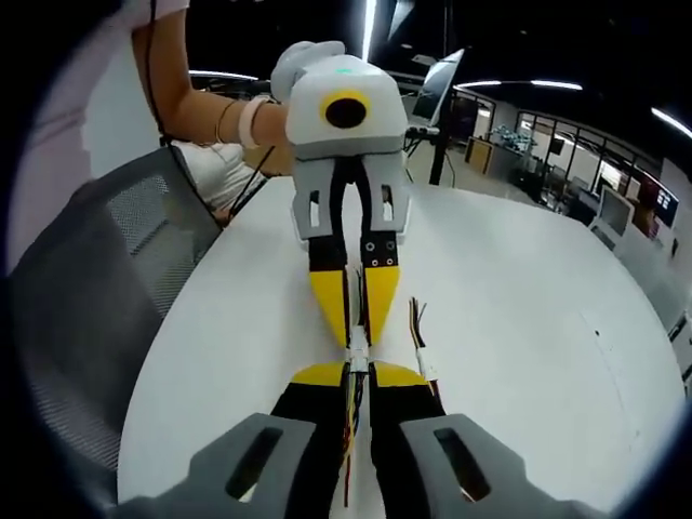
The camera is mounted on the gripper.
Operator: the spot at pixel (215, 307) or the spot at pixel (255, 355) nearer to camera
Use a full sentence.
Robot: Of the spot at pixel (215, 307) and the spot at pixel (255, 355), the lower depth value goes to the spot at pixel (255, 355).
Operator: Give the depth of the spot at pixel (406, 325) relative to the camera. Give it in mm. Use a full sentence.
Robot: Looking through the camera, the spot at pixel (406, 325) is about 210 millimeters away.
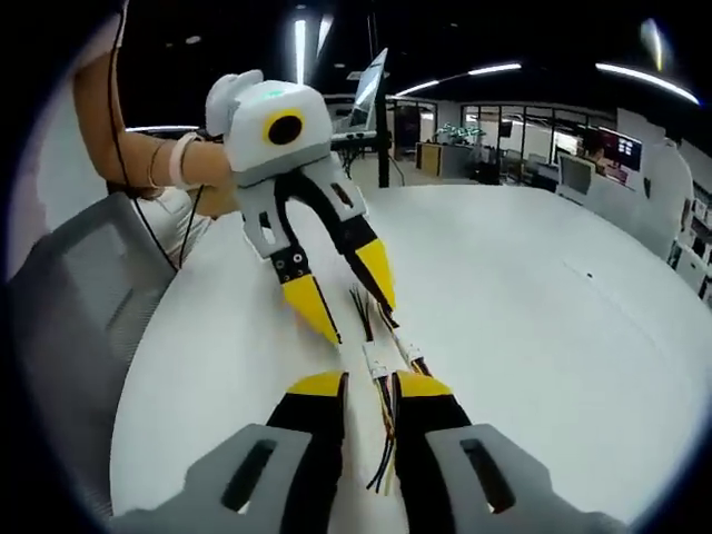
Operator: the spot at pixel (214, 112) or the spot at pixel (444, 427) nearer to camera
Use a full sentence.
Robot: Of the spot at pixel (214, 112) and the spot at pixel (444, 427), the lower depth value goes to the spot at pixel (444, 427).
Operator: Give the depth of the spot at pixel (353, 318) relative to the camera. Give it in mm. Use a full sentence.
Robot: Looking through the camera, the spot at pixel (353, 318) is about 199 millimeters away.
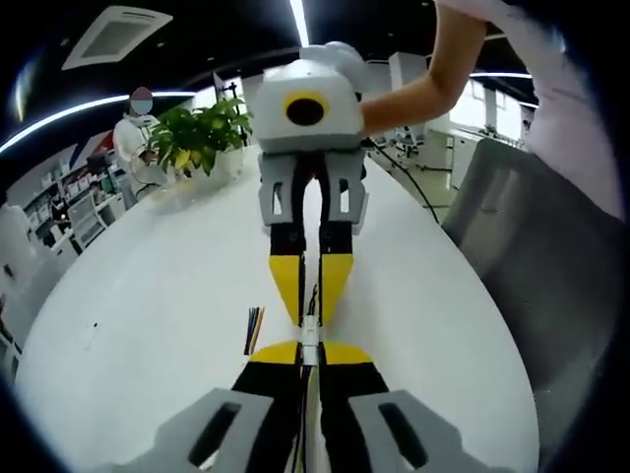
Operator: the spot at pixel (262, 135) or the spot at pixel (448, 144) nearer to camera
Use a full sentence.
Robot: Of the spot at pixel (262, 135) and the spot at pixel (448, 144), the lower depth value goes to the spot at pixel (262, 135).
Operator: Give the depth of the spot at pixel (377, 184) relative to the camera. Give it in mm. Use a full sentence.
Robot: Looking through the camera, the spot at pixel (377, 184) is about 474 millimeters away.
